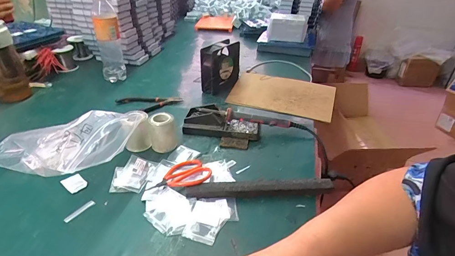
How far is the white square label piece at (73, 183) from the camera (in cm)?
49.5
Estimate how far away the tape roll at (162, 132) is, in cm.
56.5
